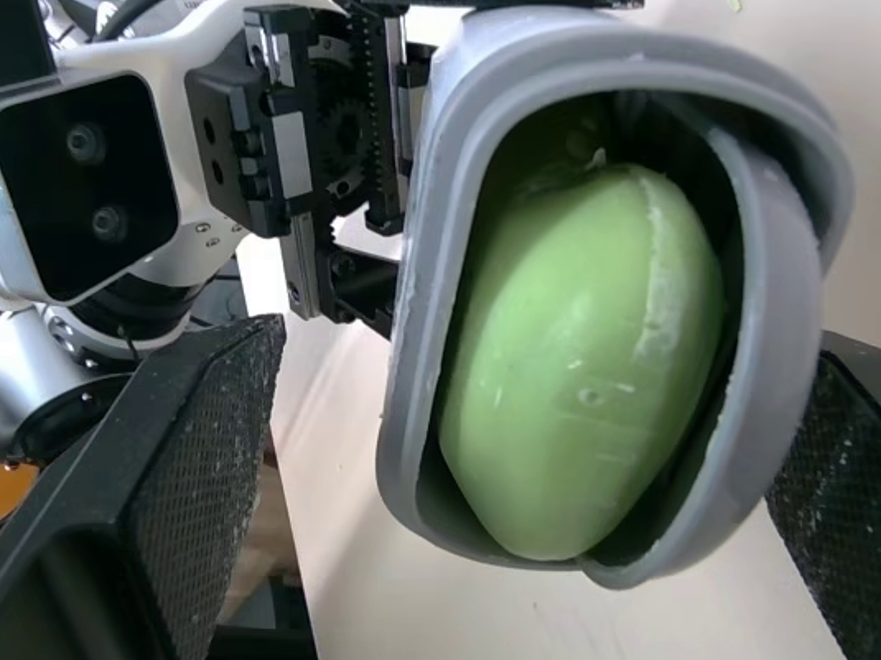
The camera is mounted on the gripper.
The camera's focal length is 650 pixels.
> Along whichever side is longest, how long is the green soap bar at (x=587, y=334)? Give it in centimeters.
Probably 4 centimetres.
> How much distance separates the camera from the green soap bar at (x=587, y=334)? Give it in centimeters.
Roughly 6 centimetres.
